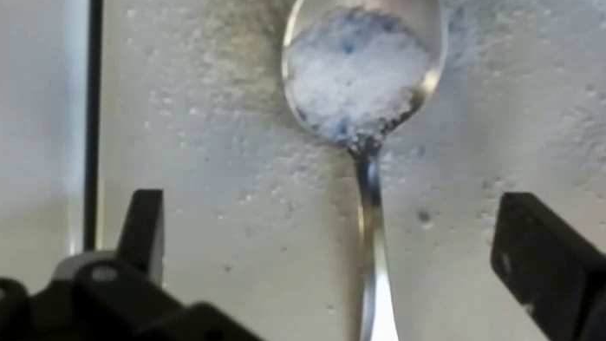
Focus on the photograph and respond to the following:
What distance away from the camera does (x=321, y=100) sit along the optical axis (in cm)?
15.0

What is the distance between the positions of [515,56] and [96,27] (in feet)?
0.323

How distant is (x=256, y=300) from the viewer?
0.184 metres

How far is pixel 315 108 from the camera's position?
0.152 m

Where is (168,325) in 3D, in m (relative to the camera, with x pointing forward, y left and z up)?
(0.093, 0.020, -0.023)

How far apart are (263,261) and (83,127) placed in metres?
0.062

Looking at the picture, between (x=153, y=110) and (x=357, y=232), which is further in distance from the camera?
(x=357, y=232)

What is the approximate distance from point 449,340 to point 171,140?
106mm

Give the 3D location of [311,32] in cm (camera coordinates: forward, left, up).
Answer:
(13.6, -0.2, 2.9)

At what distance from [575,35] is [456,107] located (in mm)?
31

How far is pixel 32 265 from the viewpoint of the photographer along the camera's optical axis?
6.53 inches

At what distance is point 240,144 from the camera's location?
159mm

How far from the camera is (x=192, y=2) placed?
140mm

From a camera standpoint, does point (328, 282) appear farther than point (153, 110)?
Yes

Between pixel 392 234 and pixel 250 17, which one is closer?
pixel 250 17

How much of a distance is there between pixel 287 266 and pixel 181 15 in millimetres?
76

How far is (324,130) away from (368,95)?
1.4cm

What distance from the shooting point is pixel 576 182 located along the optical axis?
0.587 ft

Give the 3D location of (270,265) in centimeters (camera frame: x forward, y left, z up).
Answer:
(17.8, 0.9, -2.6)

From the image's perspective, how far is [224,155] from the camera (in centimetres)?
16.0

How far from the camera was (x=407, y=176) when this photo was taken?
170 millimetres
